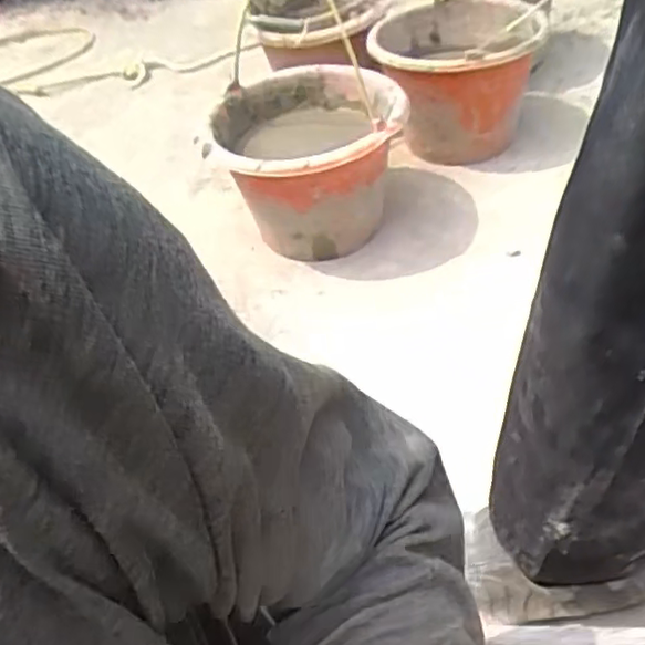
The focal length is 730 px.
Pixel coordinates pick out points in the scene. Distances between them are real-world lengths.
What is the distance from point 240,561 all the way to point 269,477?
0.026 meters

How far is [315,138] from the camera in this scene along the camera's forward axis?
1098 millimetres

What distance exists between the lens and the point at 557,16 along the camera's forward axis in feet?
5.585

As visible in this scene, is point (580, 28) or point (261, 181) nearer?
point (261, 181)

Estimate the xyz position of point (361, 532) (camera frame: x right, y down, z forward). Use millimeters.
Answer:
(15, 79, 270)

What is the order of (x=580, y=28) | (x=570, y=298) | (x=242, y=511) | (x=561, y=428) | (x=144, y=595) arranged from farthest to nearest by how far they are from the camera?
(x=580, y=28) → (x=561, y=428) → (x=570, y=298) → (x=242, y=511) → (x=144, y=595)

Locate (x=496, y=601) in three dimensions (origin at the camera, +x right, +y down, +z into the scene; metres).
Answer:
(0.155, 0.249, 0.626)

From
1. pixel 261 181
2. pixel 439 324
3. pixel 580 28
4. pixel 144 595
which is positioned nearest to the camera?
pixel 144 595

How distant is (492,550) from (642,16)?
45.5 centimetres

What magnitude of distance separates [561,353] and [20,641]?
33.0 cm

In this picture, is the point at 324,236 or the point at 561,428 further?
the point at 324,236

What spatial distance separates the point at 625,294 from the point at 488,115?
0.943m

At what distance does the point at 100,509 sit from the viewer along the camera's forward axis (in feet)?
0.497

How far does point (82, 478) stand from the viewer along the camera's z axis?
146 mm

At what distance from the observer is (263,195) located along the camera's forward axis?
1.005 m

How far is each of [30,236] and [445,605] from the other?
221 millimetres

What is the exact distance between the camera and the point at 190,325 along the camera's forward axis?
0.589 ft

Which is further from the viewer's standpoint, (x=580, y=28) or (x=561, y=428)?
(x=580, y=28)

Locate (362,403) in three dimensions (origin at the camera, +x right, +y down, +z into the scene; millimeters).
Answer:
(18, 37, 328)

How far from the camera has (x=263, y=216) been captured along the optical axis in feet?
3.454

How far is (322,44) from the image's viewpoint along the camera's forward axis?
121.9cm

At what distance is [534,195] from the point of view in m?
1.138

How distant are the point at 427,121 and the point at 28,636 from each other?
1.146m
